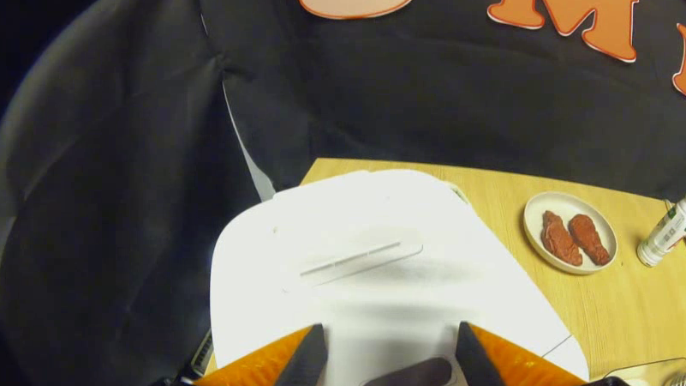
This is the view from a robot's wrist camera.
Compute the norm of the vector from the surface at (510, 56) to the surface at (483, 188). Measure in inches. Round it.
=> 13
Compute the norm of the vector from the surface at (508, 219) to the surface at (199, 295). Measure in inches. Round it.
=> 35
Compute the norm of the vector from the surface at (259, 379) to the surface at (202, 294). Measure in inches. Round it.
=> 33
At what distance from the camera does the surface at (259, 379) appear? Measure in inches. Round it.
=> 3
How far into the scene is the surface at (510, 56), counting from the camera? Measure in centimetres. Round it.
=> 43
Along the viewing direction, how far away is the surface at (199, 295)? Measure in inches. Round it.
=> 29
